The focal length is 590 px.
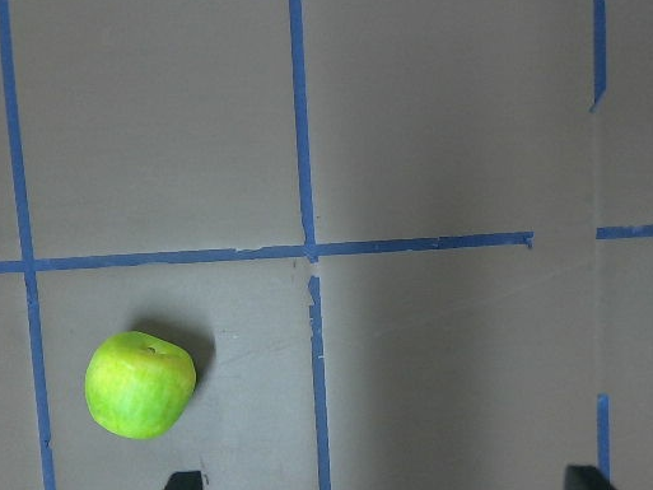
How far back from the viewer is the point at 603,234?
1.592 ft

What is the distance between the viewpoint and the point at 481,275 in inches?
19.31

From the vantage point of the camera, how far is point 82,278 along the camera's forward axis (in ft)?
1.648

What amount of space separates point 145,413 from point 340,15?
0.346m

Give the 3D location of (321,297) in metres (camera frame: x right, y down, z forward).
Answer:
(-0.004, 0.044, 0.496)

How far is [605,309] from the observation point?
0.488 m

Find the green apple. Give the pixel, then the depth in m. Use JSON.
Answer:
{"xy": [140, 386], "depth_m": 0.431}

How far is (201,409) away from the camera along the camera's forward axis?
50.5 centimetres

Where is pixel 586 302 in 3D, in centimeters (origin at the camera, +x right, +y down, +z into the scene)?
(21.7, 4.8, 48.8)

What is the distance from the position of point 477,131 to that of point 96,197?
32.1 cm

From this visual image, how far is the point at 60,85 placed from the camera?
1.623 feet

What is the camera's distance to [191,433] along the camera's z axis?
0.506 m

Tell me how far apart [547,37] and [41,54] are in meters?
0.413

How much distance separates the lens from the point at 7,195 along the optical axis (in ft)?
1.641

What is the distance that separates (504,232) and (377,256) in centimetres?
10.7
